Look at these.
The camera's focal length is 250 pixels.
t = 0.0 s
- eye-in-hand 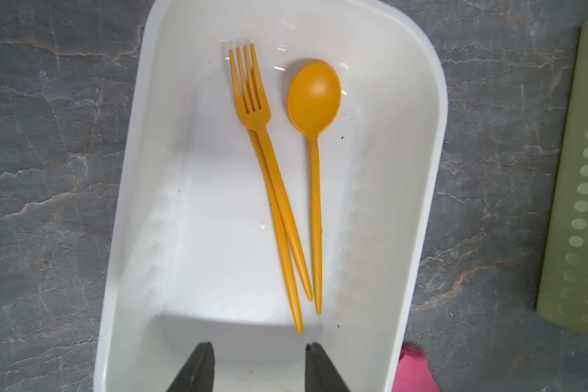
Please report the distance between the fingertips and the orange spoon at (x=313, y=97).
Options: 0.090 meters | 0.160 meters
0.160 meters

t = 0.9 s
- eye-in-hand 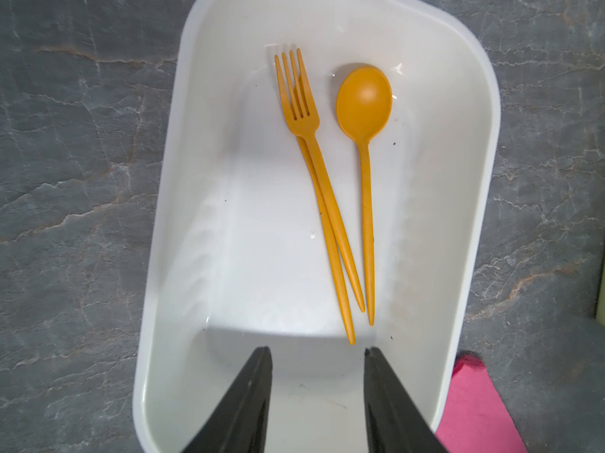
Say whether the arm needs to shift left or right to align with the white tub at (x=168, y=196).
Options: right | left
left

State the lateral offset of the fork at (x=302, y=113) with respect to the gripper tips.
0.007 meters to the left

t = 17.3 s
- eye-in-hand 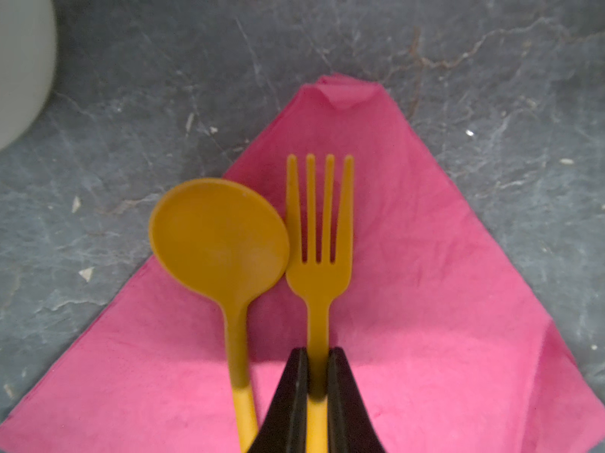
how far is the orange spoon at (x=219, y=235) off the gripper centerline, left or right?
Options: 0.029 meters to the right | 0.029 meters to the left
0.029 meters to the left

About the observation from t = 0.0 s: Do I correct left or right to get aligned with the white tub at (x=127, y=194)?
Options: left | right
left

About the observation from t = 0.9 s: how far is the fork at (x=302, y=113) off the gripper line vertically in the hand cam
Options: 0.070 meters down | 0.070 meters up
0.070 meters up

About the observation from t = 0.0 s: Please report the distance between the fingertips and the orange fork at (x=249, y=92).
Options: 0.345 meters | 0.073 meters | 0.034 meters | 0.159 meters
0.159 meters

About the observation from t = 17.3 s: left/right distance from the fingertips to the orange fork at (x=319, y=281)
0.002 meters to the right

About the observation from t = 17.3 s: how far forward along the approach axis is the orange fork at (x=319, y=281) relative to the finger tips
0.008 meters

